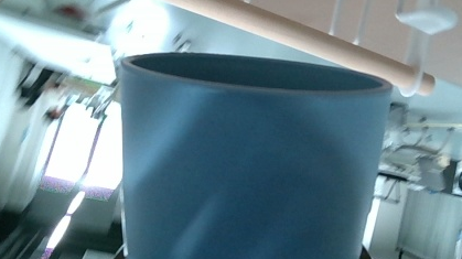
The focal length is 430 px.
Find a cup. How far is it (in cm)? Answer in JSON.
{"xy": [248, 197], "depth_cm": 9.3}
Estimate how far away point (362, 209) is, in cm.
11.1
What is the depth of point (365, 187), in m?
0.11
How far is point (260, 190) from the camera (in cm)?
9.3
